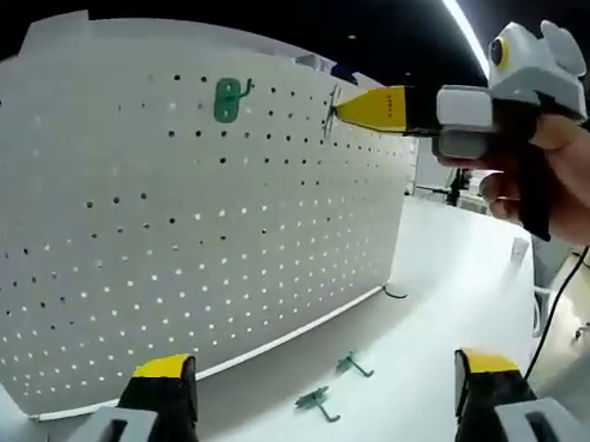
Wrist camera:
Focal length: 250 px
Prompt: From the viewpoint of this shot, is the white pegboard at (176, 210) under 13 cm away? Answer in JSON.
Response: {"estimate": false}

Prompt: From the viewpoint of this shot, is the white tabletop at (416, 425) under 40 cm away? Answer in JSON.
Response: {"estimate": true}

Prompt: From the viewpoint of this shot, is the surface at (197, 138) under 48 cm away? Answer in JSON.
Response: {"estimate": true}

